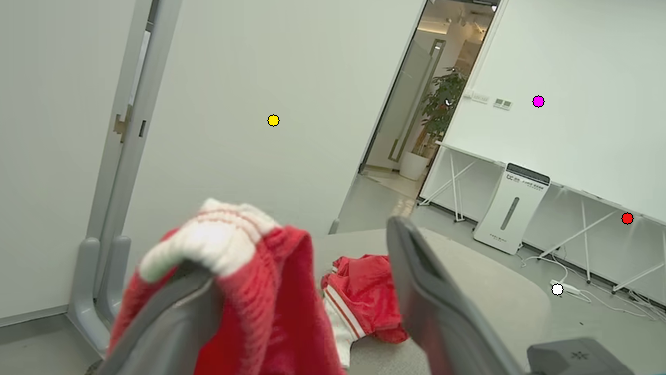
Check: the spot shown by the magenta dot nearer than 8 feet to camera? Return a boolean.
False

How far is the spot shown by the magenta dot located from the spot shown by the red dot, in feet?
4.1 feet

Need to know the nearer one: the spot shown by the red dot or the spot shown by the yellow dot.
The spot shown by the yellow dot

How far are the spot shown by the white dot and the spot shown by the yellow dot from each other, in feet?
8.3 feet

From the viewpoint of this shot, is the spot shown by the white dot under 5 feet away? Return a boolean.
False

